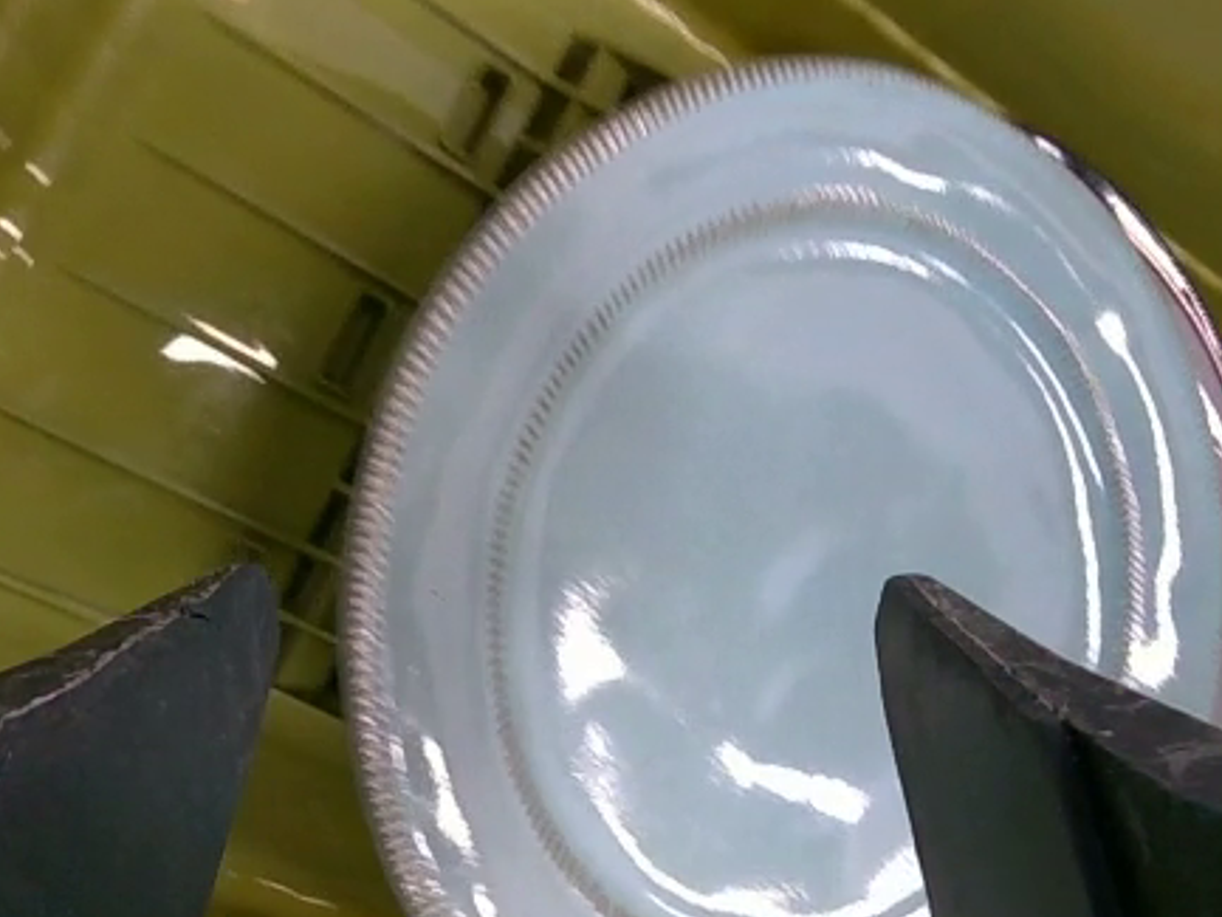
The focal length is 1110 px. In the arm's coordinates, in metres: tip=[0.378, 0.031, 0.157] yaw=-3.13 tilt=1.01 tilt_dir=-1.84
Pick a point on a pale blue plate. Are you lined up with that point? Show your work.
Pale blue plate: pixel (811, 337)
Where the gripper would land, going straight down: (457, 582)
Offset right in the picture ≈ 0.083 m
Offset up in the picture ≈ 0.053 m
Picture right, in the arm's axes = (cos(yaw), sin(yaw)) = (cos(-3.13), sin(-3.13)) = (-1.000, -0.012)
Picture up, in the arm's axes = (-sin(yaw), cos(yaw)) = (0.012, -1.000)
Move = offset right · picture right + offset up · picture up = 0.083 · (-1.000, -0.012) + 0.053 · (0.012, -1.000) = (-0.082, -0.054) m
Goal = tip + move = (0.378, 0.031) + (-0.082, -0.054) = (0.296, -0.023) m
Distance to move = √((-0.082)² + (-0.054)²) = 0.098 m
Lined up (within 0.02 m)? 0.098 ≥ 0.02, so no
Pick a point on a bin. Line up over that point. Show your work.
Bin: pixel (134, 88)
Where the gripper would land, going straight down: (457, 582)
Offset right in the picture ≈ -0.058 m
Offset up in the picture ≈ 0.101 m
Picture right, in the arm's axes = (cos(yaw), sin(yaw)) = (cos(-3.13), sin(-3.13)) = (-1.000, -0.012)
Picture up, in the arm's axes = (-sin(yaw), cos(yaw)) = (0.012, -1.000)
Move = offset right · picture right + offset up · picture up = -0.058 · (-1.000, -0.012) + 0.101 · (0.012, -1.000) = (0.059, -0.100) m
Goal = tip + move = (0.378, 0.031) + (0.059, -0.100) = (0.437, -0.069) m
Distance to move = √(0.059² + (-0.100)²) = 0.116 m
Lined up to begin with (within 0.02 m)? 0.116 ≥ 0.02, so no
